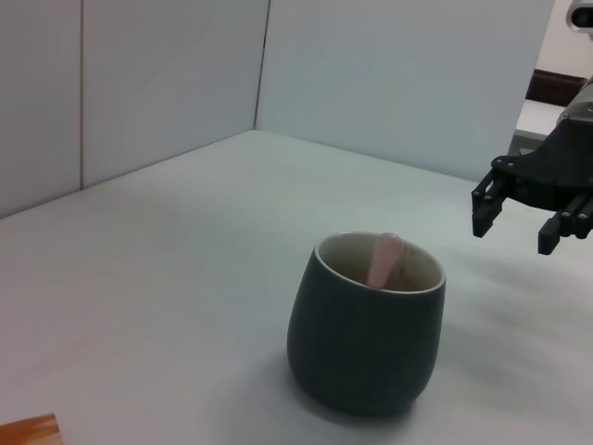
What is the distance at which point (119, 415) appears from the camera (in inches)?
12.27

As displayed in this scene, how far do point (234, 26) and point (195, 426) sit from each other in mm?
612

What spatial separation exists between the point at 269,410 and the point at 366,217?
347mm

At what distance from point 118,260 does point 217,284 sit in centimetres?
8.6

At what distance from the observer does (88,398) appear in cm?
32.0

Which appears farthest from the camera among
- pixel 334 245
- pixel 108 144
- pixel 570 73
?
pixel 570 73

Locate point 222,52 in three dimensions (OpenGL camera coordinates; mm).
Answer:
(-92, 237, -778)

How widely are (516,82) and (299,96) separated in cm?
31.7

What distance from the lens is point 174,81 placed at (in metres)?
0.695

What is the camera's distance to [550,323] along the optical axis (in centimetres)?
47.7

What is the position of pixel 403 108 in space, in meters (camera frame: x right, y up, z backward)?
(0.170, 0.174, -0.848)

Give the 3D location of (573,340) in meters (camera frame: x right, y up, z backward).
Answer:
(0.226, -0.093, -0.456)

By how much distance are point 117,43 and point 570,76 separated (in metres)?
1.995

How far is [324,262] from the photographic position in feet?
1.159

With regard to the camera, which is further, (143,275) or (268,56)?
(268,56)

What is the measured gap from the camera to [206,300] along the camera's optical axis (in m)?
0.431

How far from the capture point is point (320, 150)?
2.895ft

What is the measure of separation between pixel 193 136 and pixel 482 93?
0.410m

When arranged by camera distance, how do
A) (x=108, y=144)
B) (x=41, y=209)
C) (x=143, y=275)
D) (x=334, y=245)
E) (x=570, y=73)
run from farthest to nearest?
(x=570, y=73), (x=108, y=144), (x=41, y=209), (x=143, y=275), (x=334, y=245)

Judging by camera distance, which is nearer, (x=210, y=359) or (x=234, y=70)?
(x=210, y=359)

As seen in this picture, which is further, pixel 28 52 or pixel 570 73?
pixel 570 73

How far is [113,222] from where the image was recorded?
0.534 m

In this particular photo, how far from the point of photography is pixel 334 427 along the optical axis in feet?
1.069
